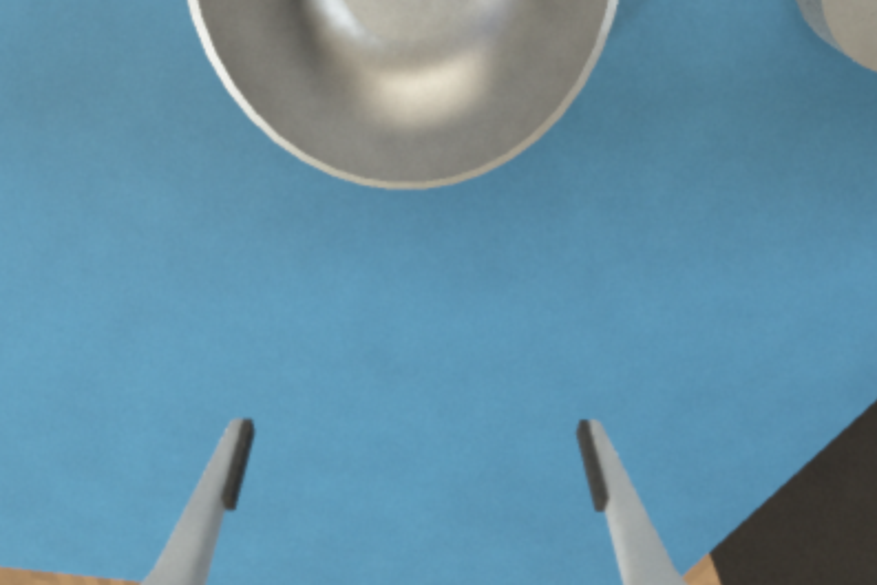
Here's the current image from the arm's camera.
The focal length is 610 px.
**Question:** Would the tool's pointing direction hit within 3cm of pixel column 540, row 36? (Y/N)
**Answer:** N

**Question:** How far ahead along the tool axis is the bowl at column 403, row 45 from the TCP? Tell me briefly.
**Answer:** Close to 18.9cm.

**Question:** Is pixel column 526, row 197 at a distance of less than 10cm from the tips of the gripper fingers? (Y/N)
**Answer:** N

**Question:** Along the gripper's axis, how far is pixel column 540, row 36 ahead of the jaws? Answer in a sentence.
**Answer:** That'd be 17.0cm.

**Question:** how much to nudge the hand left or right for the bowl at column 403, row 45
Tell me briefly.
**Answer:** Something like 0.6cm to the left.

